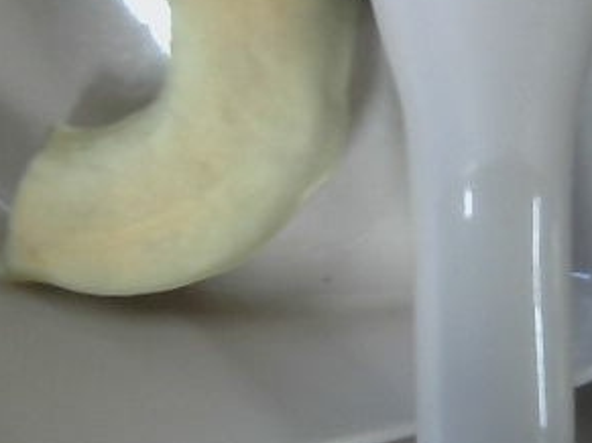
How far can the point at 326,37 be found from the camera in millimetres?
176

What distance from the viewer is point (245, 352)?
0.21 m

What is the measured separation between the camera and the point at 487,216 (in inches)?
4.99

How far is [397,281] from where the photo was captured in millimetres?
201

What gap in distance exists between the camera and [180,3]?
0.574 ft

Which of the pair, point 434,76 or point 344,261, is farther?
point 344,261

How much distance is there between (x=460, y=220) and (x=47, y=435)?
0.359 feet

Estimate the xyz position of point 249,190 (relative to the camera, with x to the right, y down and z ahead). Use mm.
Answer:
(-9, -6, 185)

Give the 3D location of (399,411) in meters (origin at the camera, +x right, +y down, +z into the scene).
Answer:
(0.022, 0.040, 0.196)

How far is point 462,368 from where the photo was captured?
0.432ft

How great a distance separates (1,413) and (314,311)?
0.07m

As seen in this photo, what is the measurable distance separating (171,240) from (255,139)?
0.090 ft

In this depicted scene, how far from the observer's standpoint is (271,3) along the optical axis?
0.17 metres

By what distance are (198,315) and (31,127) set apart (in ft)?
0.17

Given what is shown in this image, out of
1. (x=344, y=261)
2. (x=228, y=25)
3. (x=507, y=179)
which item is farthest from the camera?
(x=344, y=261)

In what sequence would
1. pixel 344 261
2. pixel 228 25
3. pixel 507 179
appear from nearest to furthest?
pixel 507 179 → pixel 228 25 → pixel 344 261

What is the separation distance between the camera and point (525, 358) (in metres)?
0.13

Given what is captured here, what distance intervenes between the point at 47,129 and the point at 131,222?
0.03 m

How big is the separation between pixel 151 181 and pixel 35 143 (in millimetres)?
34

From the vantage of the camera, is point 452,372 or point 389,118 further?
point 389,118

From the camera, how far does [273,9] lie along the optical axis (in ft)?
0.57

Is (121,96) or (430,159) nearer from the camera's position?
(430,159)

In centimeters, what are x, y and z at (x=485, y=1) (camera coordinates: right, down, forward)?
(2.5, -2.9, 12.1)
